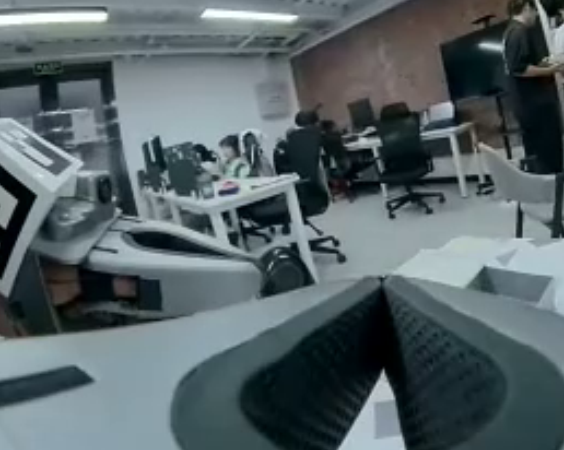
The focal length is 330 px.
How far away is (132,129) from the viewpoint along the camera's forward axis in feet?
15.95

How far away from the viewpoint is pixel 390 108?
11.026 feet

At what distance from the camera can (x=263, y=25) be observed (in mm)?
4437

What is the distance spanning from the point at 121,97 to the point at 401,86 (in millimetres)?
4077

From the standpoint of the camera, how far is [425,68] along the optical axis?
340.4 cm

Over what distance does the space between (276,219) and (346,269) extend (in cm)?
64.7

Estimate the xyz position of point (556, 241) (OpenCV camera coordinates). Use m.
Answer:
(0.581, 0.078, 0.579)

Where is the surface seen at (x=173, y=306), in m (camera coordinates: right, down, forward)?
(-0.064, 0.049, 0.208)

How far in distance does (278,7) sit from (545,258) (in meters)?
4.35

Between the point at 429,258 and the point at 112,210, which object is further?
the point at 429,258

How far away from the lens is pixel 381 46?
384.6cm

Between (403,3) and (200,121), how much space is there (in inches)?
140.14

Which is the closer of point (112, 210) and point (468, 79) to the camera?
point (112, 210)

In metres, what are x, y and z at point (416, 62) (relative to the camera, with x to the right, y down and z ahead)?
(1.611, -1.972, 3.470)

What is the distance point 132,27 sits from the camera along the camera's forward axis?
3716mm

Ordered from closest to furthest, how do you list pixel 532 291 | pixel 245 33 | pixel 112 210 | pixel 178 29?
pixel 112 210, pixel 532 291, pixel 178 29, pixel 245 33

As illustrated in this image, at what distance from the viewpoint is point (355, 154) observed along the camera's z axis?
4584 millimetres

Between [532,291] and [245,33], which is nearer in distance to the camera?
[532,291]

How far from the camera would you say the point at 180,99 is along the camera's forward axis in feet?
16.42

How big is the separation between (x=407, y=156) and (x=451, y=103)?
2.569 feet

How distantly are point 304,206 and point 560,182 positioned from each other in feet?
6.12

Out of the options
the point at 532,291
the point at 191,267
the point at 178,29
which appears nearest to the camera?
the point at 191,267

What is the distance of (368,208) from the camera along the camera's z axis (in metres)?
3.87
